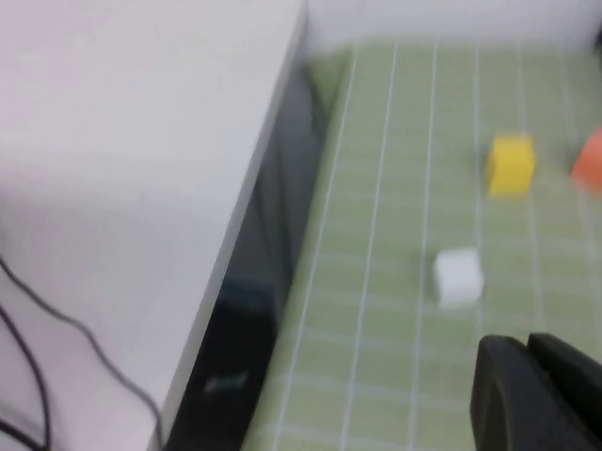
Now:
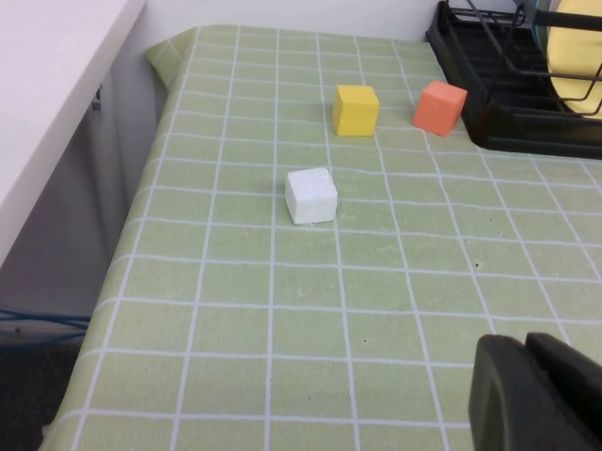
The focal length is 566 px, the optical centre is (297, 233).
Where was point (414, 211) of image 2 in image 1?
[562, 295]
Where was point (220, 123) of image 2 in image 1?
[374, 179]
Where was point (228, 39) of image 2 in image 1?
[384, 65]
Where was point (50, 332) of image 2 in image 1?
hidden
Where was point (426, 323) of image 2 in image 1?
hidden
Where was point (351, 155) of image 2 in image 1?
[501, 219]
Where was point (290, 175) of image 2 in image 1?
[438, 260]
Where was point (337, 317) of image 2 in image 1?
hidden
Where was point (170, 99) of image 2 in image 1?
[329, 147]
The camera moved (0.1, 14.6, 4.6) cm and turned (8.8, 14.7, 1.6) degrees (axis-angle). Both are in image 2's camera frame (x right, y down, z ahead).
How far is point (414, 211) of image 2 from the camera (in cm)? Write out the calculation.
Same point in image 1: (562, 295)
Lens distortion: small
Corrected for the turn = (562, 295) rotated by (-8.8, -14.7, -1.6) degrees = (408, 372)
Disparity in y = 372 - 211 = 161 px
Pixels from centre = 372 - 233 = 139 px
Depth = (focal length * move down - pixels from centre * move ahead) / disparity = (566 * 14.6 - 139 * 4.6) / 161 = (8263.6 - 639.4) / 161 = 7624.2 / 161 = 47.4 cm
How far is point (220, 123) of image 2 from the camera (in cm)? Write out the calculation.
Same point in image 1: (374, 179)
Lens distortion: small
Corrected for the turn = (374, 179) rotated by (-8.8, -14.7, -1.6) degrees = (227, 267)
Disparity in y = 267 - 123 = 144 px
Pixels from centre = 267 - 233 = 34 px
Depth = (focal length * move down - pixels from centre * move ahead) / disparity = (566 * 14.6 - 34 * 4.6) / 144 = (8263.6 - 156.4) / 144 = 8107.2 / 144 = 56.3 cm
